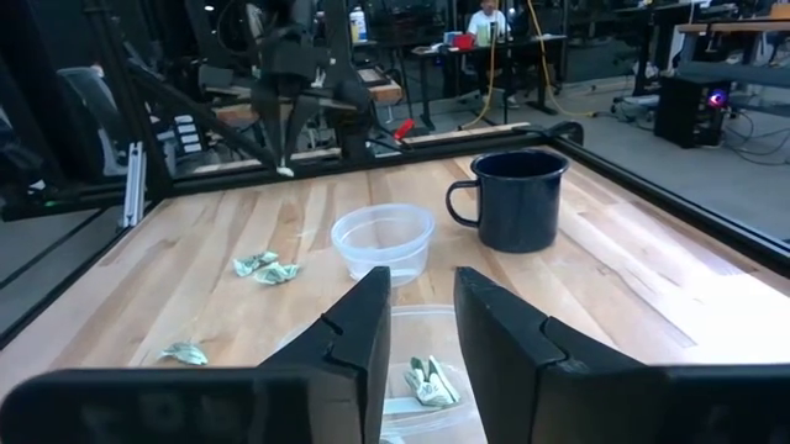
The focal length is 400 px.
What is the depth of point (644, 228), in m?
0.455
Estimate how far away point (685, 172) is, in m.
2.492
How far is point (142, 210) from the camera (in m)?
0.681
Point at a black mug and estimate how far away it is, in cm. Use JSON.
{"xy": [514, 199], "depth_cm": 40.9}
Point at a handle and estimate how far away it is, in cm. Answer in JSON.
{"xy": [464, 184], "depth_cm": 45.6}
